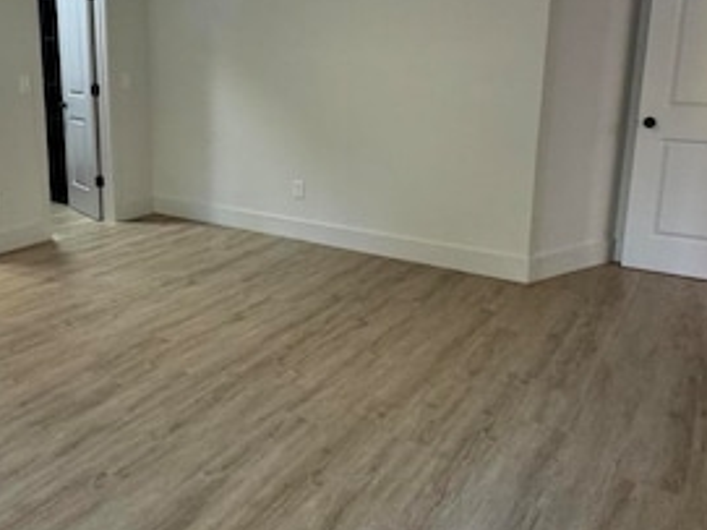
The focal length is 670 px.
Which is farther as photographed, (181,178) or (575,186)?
(181,178)

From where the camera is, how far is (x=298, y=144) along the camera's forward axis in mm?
4751

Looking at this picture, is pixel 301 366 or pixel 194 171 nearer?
pixel 301 366

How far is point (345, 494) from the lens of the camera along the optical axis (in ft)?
7.30

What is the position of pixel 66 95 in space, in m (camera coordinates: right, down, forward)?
(-2.44, -1.44, 5.19)

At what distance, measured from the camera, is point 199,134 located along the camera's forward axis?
5.14 meters

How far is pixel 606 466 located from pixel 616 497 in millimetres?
168

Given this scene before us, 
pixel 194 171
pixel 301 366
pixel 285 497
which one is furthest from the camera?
pixel 194 171

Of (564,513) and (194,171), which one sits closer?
(564,513)

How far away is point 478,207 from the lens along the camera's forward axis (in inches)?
168

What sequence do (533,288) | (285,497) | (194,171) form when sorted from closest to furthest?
(285,497) < (533,288) < (194,171)

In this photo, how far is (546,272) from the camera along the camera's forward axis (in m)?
4.32

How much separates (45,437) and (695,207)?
12.4 ft

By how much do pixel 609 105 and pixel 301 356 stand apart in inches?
102

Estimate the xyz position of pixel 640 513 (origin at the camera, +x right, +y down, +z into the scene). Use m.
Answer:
(0.80, 0.71, 2.31)

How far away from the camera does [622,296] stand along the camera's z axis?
4.11 meters

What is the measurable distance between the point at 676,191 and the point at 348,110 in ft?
6.54

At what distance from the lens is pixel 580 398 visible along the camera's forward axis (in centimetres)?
296

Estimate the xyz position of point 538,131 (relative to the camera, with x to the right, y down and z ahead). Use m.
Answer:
(0.98, -0.78, 3.99)

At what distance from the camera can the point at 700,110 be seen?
4233 mm

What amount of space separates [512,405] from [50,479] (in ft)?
5.69

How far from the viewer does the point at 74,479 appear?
2.13 m

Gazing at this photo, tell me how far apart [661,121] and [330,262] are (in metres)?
2.12
